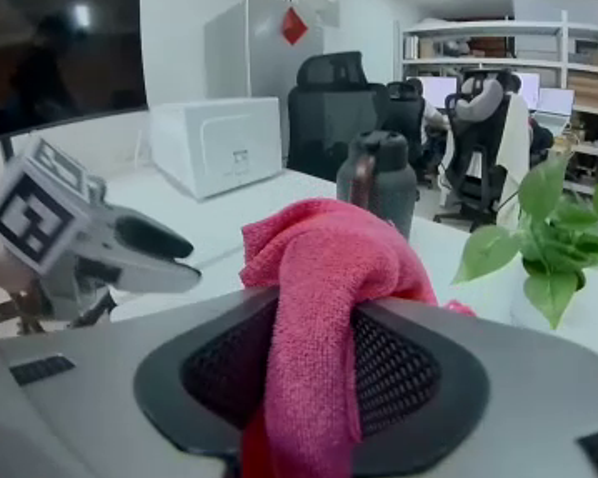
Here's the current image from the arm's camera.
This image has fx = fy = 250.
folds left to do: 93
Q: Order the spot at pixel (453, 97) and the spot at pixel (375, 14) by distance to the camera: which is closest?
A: spot at pixel (453, 97)
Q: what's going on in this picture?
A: a pink cloth is bunched up in front of the camera by a white table, with a white box, a dark bottle and people working at desks in the background.
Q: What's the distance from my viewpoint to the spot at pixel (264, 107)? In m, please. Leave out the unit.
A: 0.652
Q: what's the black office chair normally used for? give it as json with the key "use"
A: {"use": "sitting"}
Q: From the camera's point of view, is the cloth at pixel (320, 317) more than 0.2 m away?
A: no
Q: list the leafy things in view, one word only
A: plant
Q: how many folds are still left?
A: 93 folds left
